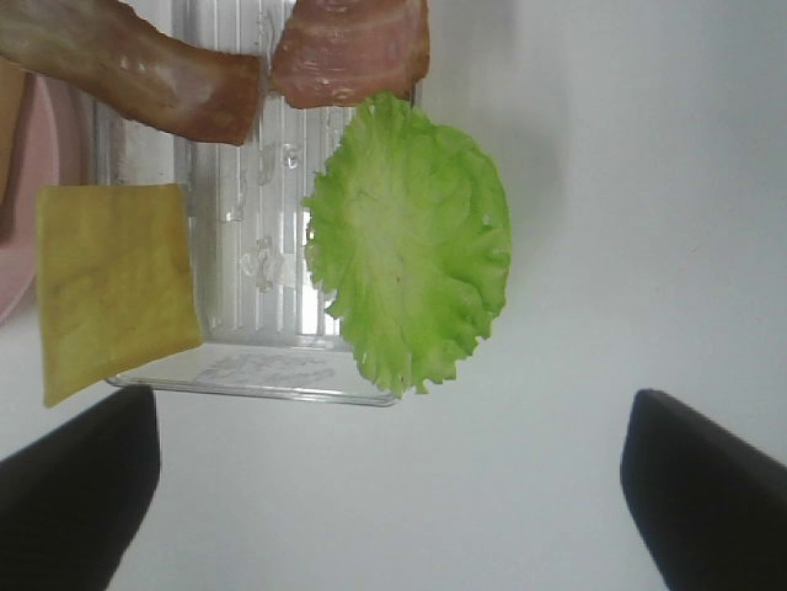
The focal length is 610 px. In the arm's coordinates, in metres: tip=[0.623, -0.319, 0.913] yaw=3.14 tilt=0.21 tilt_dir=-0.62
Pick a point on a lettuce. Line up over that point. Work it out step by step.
Lettuce: pixel (412, 240)
Where the gripper would land: (436, 290)
Error right in the picture: about -0.010 m
Error up in the picture: about 0.016 m
Picture right, in the arm's axes = (cos(yaw), sin(yaw)) = (cos(3.14), sin(3.14)) = (-1.000, 0.002)
Picture up, in the arm's axes = (-sin(yaw), cos(yaw)) = (-0.002, -1.000)
Move = error right * picture right + error up * picture up = -0.010 * (-1.000, 0.002) + 0.016 * (-0.002, -1.000) = (0.010, -0.016) m
Goal = tip + move = (0.623, -0.319) + (0.010, -0.016) = (0.633, -0.335) m
Length of the move = sqrt(0.010^2 + (-0.016)^2) = 0.019 m
Lined up to begin with (within 0.02 m)? 0.019 < 0.02, so yes
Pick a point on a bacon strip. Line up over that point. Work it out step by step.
Bacon strip: pixel (137, 68)
Where the gripper would land: (436, 290)
Error right in the picture: about -0.132 m
Error up in the picture: about 0.079 m
Picture right, in the arm's axes = (cos(yaw), sin(yaw)) = (cos(3.14), sin(3.14)) = (-1.000, 0.002)
Picture up, in the arm's axes = (-sin(yaw), cos(yaw)) = (-0.002, -1.000)
Move = error right * picture right + error up * picture up = -0.132 * (-1.000, 0.002) + 0.079 * (-0.002, -1.000) = (0.132, -0.079) m
Goal = tip + move = (0.623, -0.319) + (0.132, -0.079) = (0.755, -0.398) m
Length of the move = sqrt(0.132^2 + (-0.079)^2) = 0.154 m
Lined up to begin with (within 0.02 m)? 0.154 >= 0.02, so no
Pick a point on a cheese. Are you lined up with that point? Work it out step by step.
Cheese: pixel (112, 283)
Where the gripper would land: (436, 290)
Error right in the picture: about -0.133 m
Error up in the picture: about -0.007 m
Picture right, in the arm's axes = (cos(yaw), sin(yaw)) = (cos(3.14), sin(3.14)) = (-1.000, 0.002)
Picture up, in the arm's axes = (-sin(yaw), cos(yaw)) = (-0.002, -1.000)
Move = error right * picture right + error up * picture up = -0.133 * (-1.000, 0.002) + (-0.007) * (-0.002, -1.000) = (0.133, 0.007) m
Goal = tip + move = (0.623, -0.319) + (0.133, 0.007) = (0.756, -0.312) m
Length of the move = sqrt(0.133^2 + 0.007^2) = 0.133 m
Lined up (within 0.02 m)? 0.133 >= 0.02, so no
